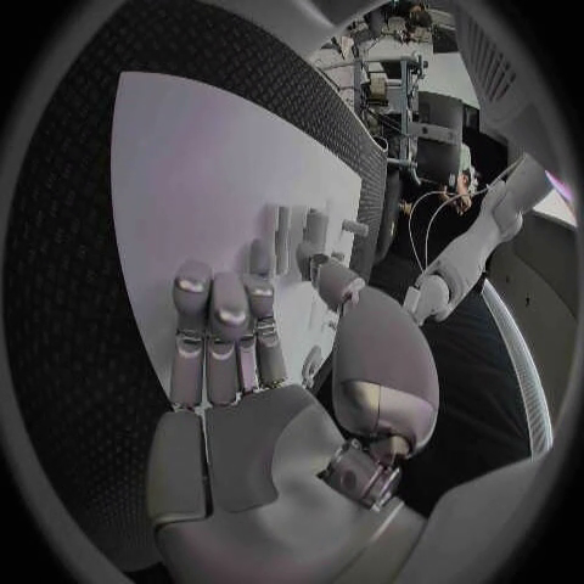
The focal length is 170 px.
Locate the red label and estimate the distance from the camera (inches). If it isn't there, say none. none
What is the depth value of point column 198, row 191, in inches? ~3.5 inches
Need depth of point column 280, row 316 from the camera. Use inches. ~7.8 inches
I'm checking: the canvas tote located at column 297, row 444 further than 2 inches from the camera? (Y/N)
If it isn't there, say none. none
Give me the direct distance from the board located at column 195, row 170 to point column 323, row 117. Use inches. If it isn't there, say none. ~6.9 inches
